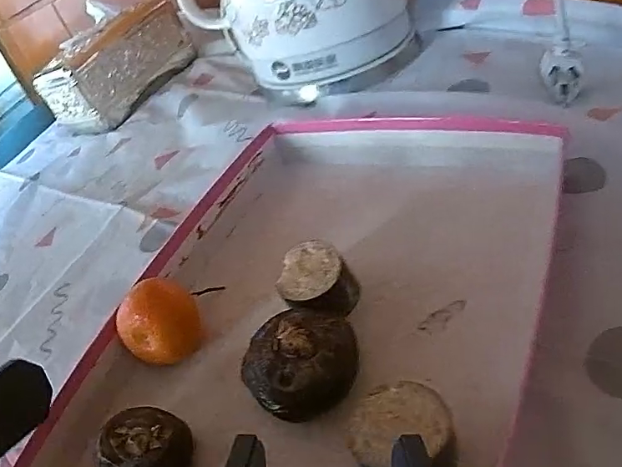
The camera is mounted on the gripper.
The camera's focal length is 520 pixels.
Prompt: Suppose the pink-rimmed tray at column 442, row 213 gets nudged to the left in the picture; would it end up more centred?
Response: Yes.

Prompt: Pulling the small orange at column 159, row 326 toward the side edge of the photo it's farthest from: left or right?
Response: Right.

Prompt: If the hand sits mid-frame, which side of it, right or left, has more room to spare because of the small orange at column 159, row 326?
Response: Right.

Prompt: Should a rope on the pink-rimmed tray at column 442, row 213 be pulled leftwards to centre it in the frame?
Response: Yes.

